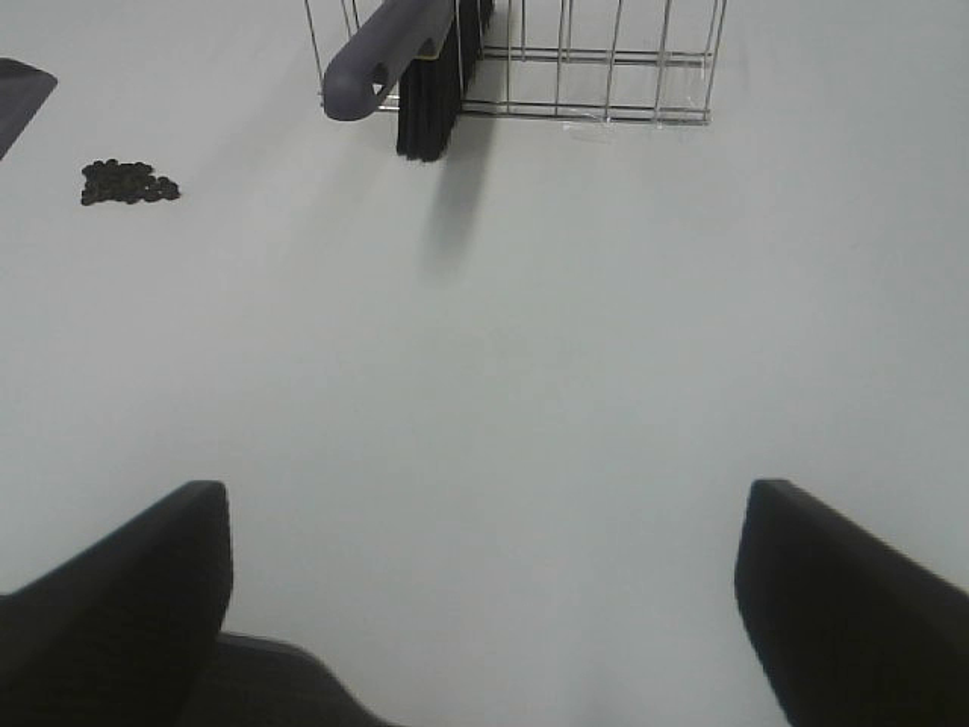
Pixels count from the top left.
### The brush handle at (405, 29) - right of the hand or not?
no

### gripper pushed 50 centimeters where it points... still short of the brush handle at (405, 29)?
no

